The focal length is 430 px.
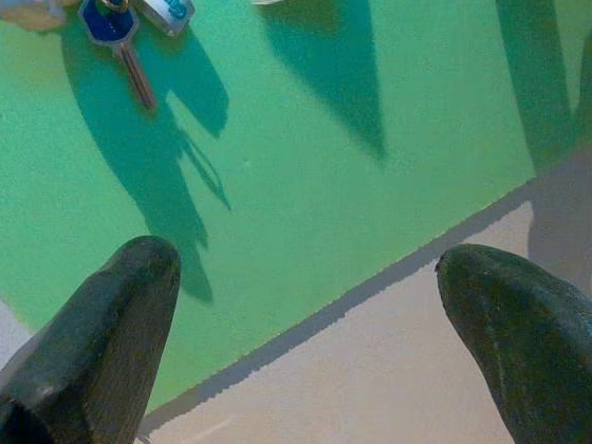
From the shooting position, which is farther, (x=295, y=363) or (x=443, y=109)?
(x=295, y=363)

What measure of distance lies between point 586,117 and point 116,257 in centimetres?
36.4

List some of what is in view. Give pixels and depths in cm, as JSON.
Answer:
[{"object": "blue-headed key", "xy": [109, 26], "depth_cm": 15.5}]

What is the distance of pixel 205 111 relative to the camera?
0.652 feet

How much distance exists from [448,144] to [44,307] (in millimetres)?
249

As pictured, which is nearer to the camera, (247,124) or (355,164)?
(247,124)

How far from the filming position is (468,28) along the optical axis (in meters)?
0.246

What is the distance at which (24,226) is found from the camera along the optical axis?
0.609 ft

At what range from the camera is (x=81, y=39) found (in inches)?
6.46

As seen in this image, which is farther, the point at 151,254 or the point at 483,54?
the point at 483,54

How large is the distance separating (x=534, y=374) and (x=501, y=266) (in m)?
0.020

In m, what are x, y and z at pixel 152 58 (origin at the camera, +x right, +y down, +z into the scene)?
(-0.061, -0.069, 0.179)

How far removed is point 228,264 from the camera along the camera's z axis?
9.43 inches

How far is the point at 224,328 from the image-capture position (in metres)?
0.257

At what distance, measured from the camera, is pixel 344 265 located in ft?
0.918

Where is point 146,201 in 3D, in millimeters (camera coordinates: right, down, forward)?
(-72, -10, 204)

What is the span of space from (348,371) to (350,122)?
0.209 metres

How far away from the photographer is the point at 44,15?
127 millimetres
